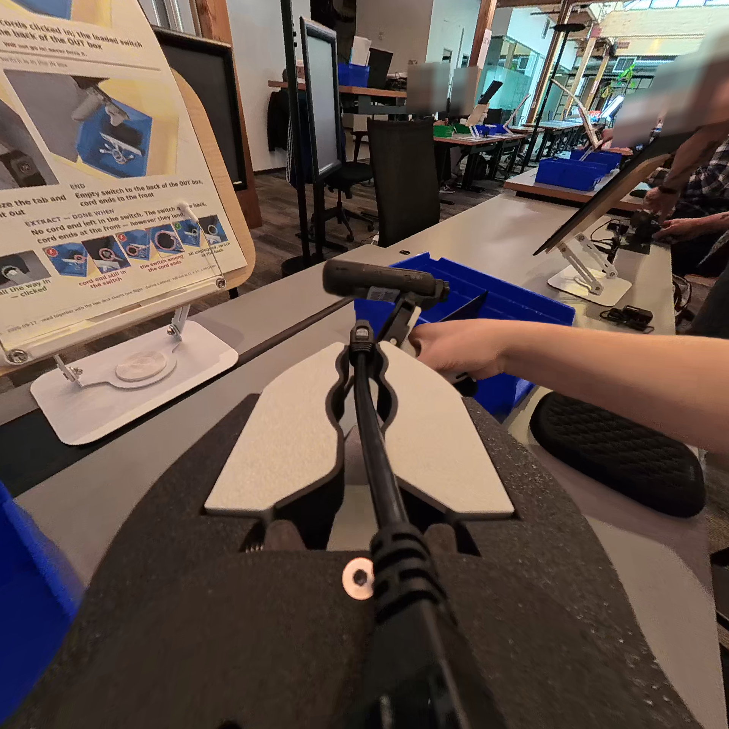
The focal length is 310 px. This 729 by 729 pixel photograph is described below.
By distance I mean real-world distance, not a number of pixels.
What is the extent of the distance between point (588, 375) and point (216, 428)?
282 millimetres

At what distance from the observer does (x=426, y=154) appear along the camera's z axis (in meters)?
1.324

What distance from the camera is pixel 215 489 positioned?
6.7cm

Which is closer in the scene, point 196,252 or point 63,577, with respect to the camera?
point 63,577

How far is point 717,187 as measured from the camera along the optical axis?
1.437 meters

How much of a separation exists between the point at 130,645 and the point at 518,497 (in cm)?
7.1

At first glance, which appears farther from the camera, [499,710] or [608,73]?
[608,73]

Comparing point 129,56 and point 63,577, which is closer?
point 63,577

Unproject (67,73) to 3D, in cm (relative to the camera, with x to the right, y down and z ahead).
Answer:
(-26.0, -25.5, 26.8)

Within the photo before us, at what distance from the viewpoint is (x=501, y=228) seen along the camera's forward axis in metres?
1.203

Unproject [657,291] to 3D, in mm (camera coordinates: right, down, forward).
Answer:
(820, -206, 858)

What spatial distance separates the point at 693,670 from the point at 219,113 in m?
1.205

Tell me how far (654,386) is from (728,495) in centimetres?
155.0

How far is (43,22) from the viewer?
25.6 centimetres

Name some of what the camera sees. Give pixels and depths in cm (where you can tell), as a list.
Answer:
- white stand [194,351]: 48.3 cm
- black ethernet cord [368,418]
- grey table [276,300]: 62.6 cm
- person [694,185]
- black switch [378,280]: 30.0 cm
- blue bin [493,292]: 53.7 cm

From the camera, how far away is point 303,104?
7.455ft

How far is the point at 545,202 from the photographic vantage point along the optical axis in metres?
1.591

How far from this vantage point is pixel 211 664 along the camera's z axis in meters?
0.041
